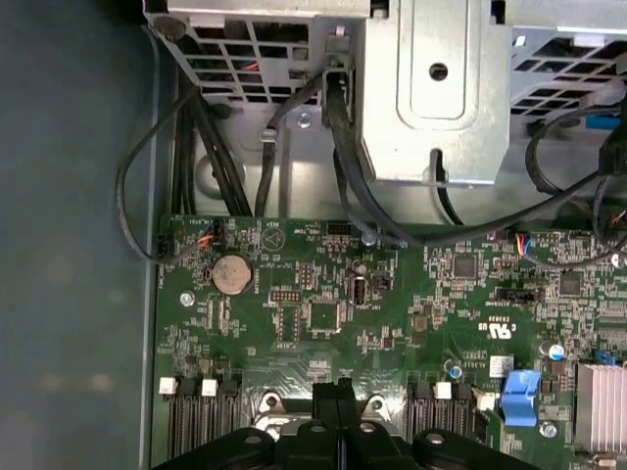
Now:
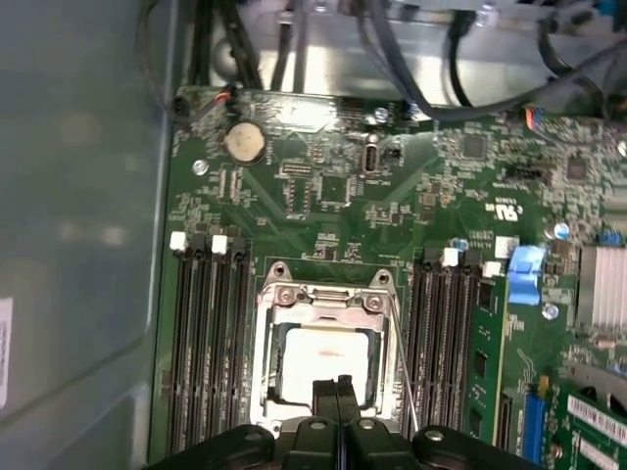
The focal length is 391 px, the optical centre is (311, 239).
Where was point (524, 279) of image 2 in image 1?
[520, 401]
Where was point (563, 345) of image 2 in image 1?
[563, 463]
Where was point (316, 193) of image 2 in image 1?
[306, 320]
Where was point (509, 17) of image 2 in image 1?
hidden
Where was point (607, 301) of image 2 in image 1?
[606, 422]
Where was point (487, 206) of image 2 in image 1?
[480, 325]
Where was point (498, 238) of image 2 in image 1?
[492, 357]
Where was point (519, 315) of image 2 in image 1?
[516, 434]
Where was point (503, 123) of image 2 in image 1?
[493, 240]
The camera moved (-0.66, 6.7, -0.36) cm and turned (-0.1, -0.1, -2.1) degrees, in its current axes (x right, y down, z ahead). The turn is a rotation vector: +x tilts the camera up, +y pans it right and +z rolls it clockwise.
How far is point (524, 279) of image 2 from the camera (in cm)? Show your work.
Same point in image 1: (520, 401)
Lens distortion: small
With the camera's turn undone = (520, 401) rotated by (0.1, 0.1, 2.1) degrees = (515, 408)
Disparity in y = 408 - 279 = 129 px
Pixels from centre = 408 - 239 = 169 px
Depth = (focal length * move down - pixels from centre * move ahead) / disparity = (391 * 6.7 - 169 * (-0.36)) / 129 = (2619.7 - (-60.84)) / 129 = 2680.54 / 129 = 20.8 cm
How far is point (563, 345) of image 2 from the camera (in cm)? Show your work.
Same point in image 1: (563, 463)
Lens distortion: small
With the camera's turn undone = (563, 463) rotated by (0.1, 0.1, 2.1) degrees = (555, 471)
Disparity in y = 471 - 345 = 126 px
Pixels from centre = 471 - 239 = 232 px
Depth = (focal length * move down - pixels from centre * move ahead) / disparity = (391 * 6.7 - 232 * (-0.36)) / 126 = (2619.7 - (-83.52)) / 126 = 2703.22 / 126 = 21.5 cm
